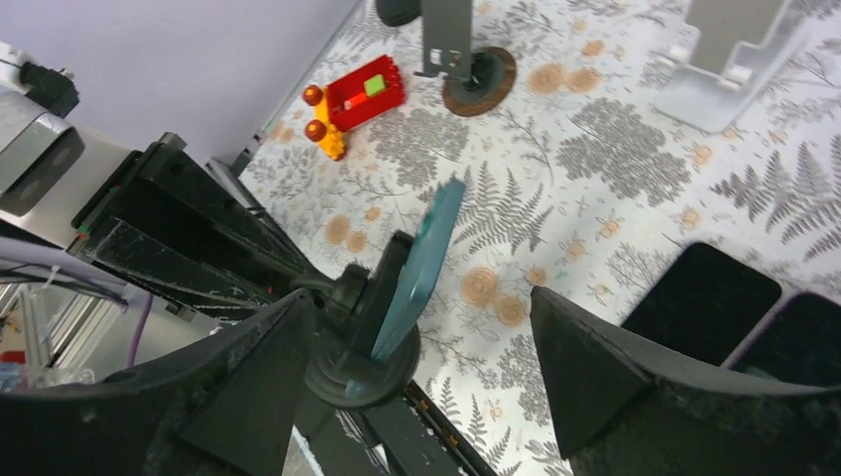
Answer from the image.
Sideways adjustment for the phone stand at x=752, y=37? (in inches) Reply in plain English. Measured left/right from the fingertips, the phone stand at x=752, y=37 sits 9.3 inches to the right.
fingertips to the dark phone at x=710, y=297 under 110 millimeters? No.
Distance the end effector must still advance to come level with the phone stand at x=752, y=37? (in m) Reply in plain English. The along-axis distance from the fingertips to the phone stand at x=752, y=37 works out to 0.228 meters.
